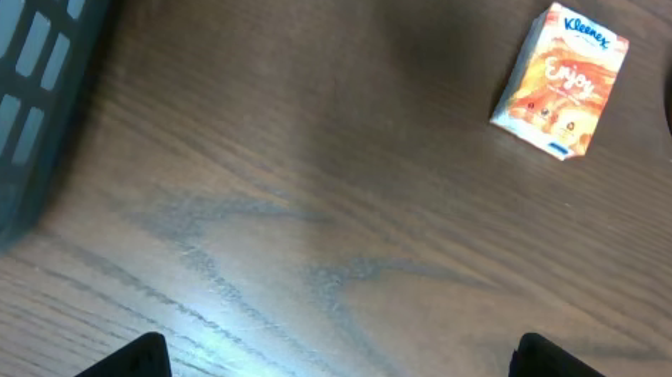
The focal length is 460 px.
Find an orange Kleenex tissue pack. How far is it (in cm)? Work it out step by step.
Position in the image: (554, 100)
Edges: (534, 144), (588, 19)
Apparent span = sqrt((588 - 534)^2 + (144 - 19)^2) = 136 px
True span ≈ 7.5 cm
Depth = focal length * true span / apparent span = 460 * 7.5 / 136 = 25.4 cm
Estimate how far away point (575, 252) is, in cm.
27.5
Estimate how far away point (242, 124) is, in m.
0.266
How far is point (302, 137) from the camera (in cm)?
26.8
